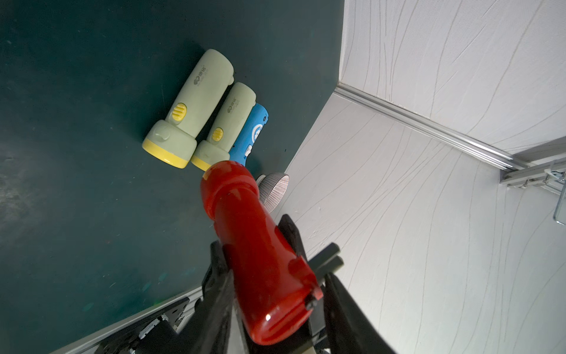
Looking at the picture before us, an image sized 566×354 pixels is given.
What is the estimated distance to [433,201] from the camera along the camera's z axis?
0.601 m

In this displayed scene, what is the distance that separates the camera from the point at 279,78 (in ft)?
1.202

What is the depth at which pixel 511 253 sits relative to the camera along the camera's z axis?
533 millimetres

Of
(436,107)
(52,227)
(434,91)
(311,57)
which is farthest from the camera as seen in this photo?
(436,107)

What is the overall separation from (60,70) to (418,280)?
2.554 ft

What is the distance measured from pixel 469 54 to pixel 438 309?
1.946 ft

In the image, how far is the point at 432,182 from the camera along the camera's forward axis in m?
0.613

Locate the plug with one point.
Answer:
(329,259)

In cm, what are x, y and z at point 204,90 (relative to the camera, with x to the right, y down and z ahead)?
(-7.8, -7.8, 20.4)

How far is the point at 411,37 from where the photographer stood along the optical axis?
1.477ft

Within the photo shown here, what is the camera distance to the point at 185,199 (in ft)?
1.009

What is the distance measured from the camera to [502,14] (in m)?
0.330

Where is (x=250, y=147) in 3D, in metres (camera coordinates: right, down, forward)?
(-0.048, -0.036, 0.319)

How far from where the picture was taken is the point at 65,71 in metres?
0.137

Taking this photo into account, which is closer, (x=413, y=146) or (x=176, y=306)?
(x=176, y=306)

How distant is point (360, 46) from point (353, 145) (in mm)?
281

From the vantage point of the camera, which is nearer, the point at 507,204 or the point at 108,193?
the point at 108,193

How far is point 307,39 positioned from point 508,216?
0.707m
